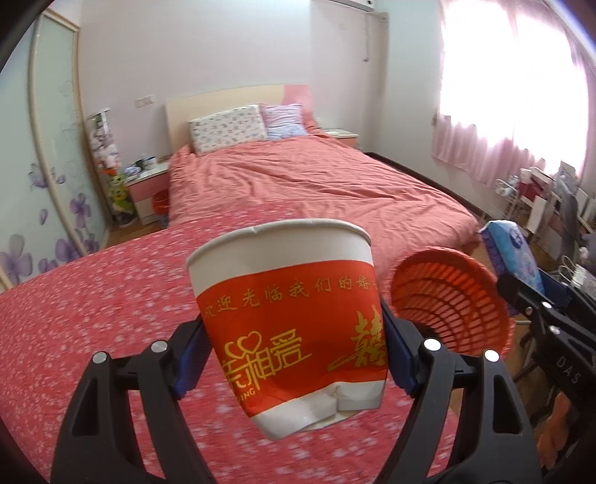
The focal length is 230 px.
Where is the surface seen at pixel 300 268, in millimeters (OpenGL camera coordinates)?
(1, -9, -83)

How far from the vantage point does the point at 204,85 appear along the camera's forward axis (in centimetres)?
163.8

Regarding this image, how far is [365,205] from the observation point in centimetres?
101.6

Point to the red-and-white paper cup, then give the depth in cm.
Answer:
(287,317), 7.7 cm

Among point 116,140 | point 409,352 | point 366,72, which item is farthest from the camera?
point 366,72

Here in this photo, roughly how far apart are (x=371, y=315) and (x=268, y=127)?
7.167 feet

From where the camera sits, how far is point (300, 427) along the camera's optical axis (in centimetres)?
6.1

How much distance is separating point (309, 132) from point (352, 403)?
2.35 meters

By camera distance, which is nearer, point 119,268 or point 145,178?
point 119,268

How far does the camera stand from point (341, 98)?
234.1 centimetres

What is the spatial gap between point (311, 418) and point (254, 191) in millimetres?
1149

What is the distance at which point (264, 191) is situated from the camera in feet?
3.76

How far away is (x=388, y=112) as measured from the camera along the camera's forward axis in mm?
2454

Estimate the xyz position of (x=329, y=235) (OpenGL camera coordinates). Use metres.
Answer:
(0.013, 0.003, -0.090)

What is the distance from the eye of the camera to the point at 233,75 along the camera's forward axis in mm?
1704

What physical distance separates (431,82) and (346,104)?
3.661 feet

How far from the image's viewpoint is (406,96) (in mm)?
2131

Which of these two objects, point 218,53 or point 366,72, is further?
point 366,72
